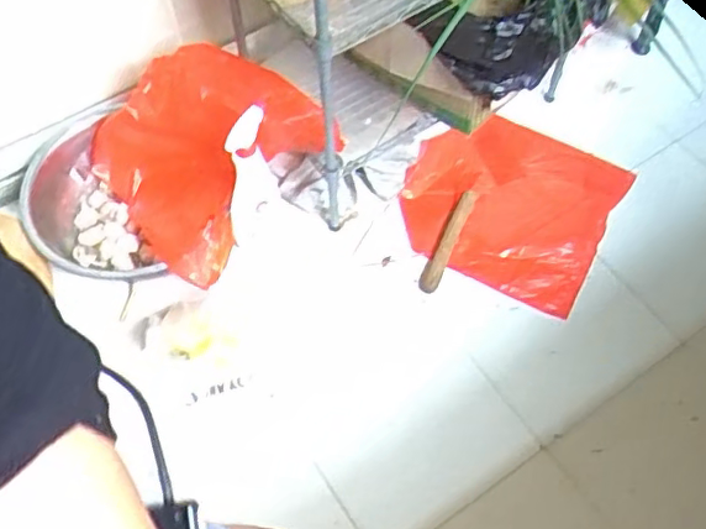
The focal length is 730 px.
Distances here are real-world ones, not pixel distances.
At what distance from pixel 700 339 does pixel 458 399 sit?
451 mm

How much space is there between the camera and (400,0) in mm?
1164

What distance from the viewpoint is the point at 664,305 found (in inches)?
55.00

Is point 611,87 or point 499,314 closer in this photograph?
point 499,314

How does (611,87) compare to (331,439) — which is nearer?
(331,439)

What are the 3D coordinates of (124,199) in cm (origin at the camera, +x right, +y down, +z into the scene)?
(-47.6, -13.5, 152.2)

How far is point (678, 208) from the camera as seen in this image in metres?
1.451

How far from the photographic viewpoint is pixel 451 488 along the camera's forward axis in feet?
3.831

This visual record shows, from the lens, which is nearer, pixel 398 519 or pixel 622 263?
pixel 398 519

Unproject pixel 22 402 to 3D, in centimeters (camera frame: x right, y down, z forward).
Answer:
(-11.5, 4.8, 25.5)

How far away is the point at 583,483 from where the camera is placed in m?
1.182

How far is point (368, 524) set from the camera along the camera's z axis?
113.5cm

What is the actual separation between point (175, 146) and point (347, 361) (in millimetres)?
558

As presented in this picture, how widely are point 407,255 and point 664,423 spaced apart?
1.805 ft

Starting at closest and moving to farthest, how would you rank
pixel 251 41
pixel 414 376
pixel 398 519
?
pixel 398 519 < pixel 414 376 < pixel 251 41

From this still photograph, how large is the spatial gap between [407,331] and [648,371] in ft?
1.420

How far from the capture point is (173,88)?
4.675 ft

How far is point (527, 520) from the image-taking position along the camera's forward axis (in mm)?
1147

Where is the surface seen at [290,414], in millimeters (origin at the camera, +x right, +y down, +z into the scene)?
(-108, 261, 1274)

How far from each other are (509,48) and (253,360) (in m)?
0.700

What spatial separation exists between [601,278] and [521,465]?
0.410 meters

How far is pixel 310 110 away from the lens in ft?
4.596

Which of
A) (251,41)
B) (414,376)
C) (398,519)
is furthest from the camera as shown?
(251,41)
